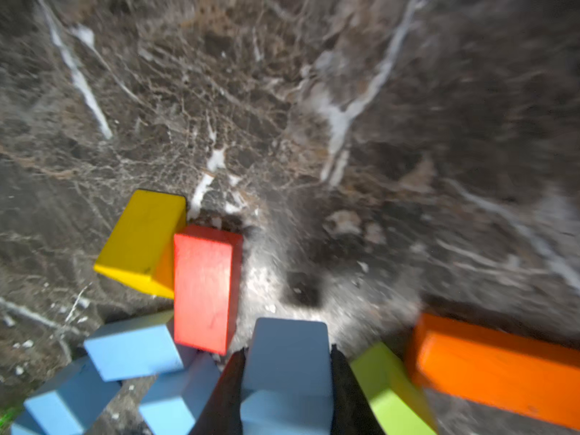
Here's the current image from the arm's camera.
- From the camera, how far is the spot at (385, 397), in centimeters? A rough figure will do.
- 10 centimeters.
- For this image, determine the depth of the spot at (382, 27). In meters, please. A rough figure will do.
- 0.10 meters.
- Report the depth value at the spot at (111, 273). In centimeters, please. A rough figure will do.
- 11 centimeters.
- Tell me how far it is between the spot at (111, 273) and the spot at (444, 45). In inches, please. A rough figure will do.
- 6 inches.
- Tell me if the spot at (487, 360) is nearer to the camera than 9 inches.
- Yes.
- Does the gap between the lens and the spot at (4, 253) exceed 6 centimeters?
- Yes.
